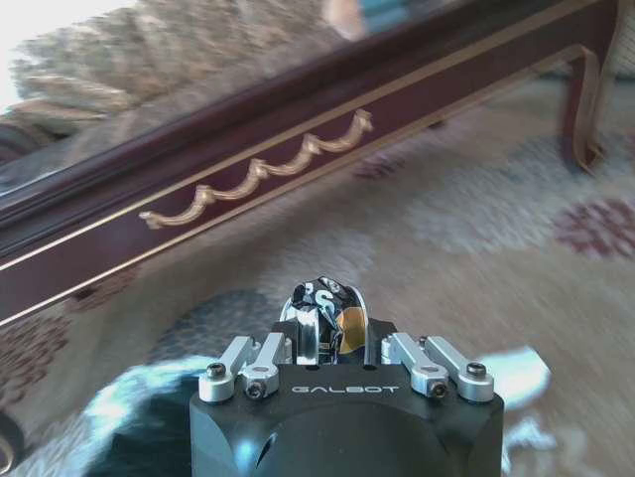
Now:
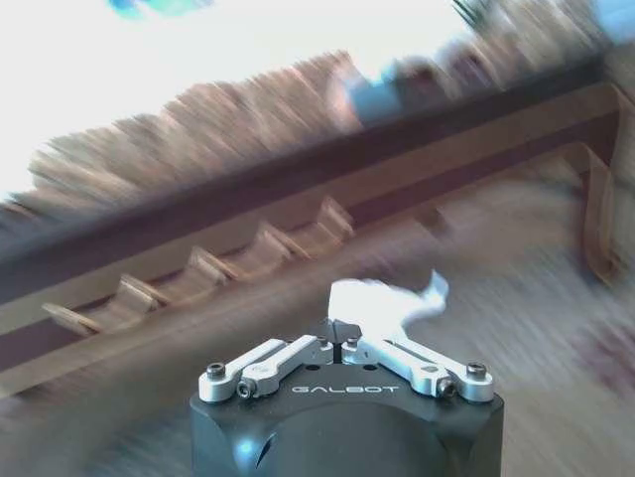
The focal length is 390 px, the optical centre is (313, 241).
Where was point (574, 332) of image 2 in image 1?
[556, 212]
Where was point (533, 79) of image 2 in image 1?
out of view
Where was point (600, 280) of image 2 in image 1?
[583, 169]
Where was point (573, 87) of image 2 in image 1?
out of view
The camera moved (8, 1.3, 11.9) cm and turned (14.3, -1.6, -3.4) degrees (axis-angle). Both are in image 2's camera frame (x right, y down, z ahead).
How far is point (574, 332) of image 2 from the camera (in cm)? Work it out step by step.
In image 1: (556, 212)
Lens distortion: small
Corrected for the turn = (556, 212) rotated by (-14.3, 1.6, 3.4) degrees = (574, 326)
Shift in y = 326 - 332 = -6 px, too small to triangulate
Depth ≈ 73.5 cm
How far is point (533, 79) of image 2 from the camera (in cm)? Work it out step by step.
In image 1: out of view, so can't triangulate
Depth ≈ 56.6 cm
